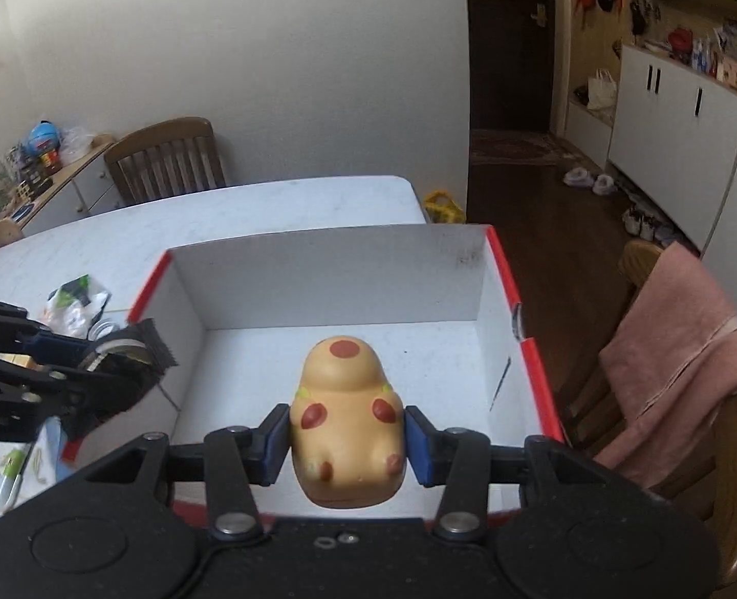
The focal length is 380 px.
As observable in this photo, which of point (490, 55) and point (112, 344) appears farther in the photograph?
point (490, 55)

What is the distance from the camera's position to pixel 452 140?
1.229 m

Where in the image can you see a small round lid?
(103, 327)

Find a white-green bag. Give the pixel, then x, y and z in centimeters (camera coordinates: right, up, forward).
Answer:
(76, 307), at (-35.6, -0.4, 36.6)

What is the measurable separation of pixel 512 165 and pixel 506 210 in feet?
2.046

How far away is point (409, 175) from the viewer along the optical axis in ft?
4.344

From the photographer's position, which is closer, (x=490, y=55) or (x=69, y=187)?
(x=69, y=187)

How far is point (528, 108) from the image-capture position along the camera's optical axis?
8.214ft

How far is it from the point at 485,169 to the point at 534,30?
1.243 m

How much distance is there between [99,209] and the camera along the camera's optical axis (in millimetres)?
1045

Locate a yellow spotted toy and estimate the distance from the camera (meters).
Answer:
(347, 425), 0.117 meters

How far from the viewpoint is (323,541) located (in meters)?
0.052

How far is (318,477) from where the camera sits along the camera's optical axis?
0.109 meters

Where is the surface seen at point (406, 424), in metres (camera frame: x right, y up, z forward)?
(0.013, -0.042, 0.124)

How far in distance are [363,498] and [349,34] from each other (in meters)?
1.226

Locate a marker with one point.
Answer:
[12, 478]

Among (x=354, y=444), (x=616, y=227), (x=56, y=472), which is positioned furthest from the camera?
(x=616, y=227)

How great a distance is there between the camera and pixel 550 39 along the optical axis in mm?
2088

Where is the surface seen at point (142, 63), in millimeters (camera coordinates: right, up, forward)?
(-739, 811, 930)

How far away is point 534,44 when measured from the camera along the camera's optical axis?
2141 millimetres

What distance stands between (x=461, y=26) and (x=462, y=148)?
17.53 inches
